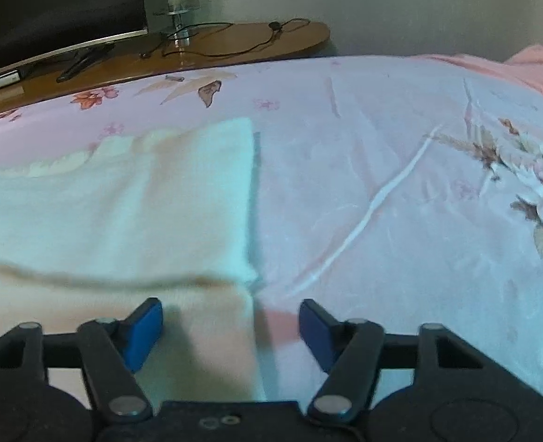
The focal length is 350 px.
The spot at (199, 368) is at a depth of thirteen centimetres.
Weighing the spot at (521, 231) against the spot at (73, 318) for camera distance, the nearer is the spot at (73, 318).
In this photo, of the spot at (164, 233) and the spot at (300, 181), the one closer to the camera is the spot at (164, 233).
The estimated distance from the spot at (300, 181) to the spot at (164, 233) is ten centimetres.
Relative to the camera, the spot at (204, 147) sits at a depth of twenty-six centimetres.
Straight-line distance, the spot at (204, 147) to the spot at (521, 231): twenty-five centimetres.
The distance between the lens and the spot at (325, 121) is thirty-one centimetres.
